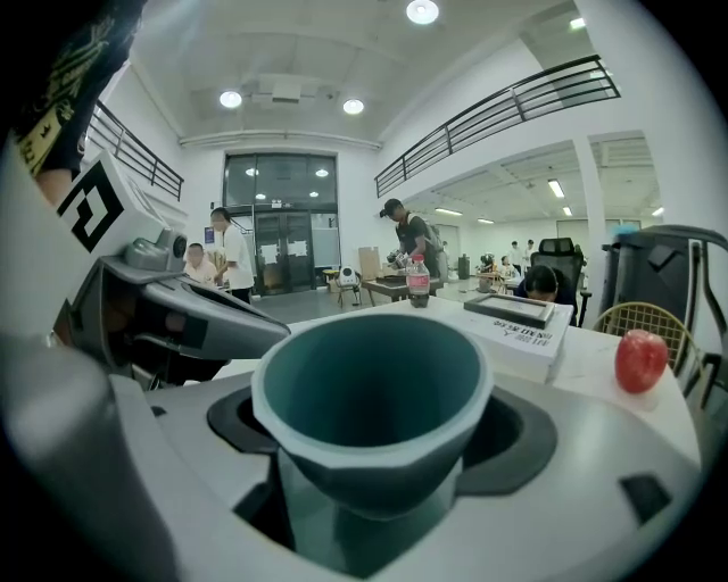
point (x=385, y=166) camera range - 489.5 cm.
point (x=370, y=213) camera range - 556.2 cm.
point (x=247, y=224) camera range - 425.5 cm.
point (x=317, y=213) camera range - 512.1 cm.
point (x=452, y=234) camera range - 621.0 cm.
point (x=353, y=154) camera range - 494.6 cm.
